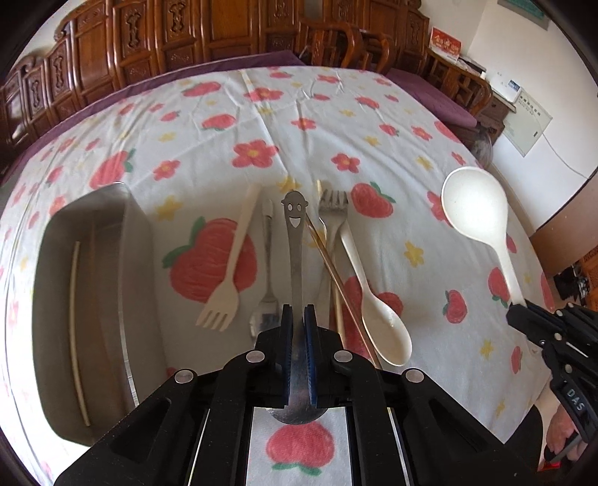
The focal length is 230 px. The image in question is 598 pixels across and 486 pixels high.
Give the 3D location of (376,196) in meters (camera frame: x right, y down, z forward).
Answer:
(0.086, -0.064, 0.237)

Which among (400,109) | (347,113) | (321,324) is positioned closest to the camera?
(321,324)

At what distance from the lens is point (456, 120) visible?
694 mm

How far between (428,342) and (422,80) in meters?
1.370

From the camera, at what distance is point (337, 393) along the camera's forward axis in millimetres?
67

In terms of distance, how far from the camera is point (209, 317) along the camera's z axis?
16.2 centimetres

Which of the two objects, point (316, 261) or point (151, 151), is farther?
point (151, 151)

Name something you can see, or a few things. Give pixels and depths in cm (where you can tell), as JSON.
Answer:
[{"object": "smiley-handled steel spoon", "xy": [295, 239]}, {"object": "strawberry tablecloth", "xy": [209, 123], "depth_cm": 27.5}, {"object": "metal tray", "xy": [93, 299]}]

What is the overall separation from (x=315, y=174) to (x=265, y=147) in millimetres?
73

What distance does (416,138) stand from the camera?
317 mm

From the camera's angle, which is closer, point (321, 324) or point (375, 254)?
point (321, 324)

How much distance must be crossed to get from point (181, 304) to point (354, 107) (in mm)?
392

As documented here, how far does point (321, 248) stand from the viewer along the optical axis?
196mm

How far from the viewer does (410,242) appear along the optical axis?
214 millimetres

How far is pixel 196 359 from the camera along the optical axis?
14.7 cm

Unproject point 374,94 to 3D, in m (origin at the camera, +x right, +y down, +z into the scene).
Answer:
(0.163, -0.346, 0.388)

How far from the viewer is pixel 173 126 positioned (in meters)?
0.271

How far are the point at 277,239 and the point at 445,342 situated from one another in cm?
18.3
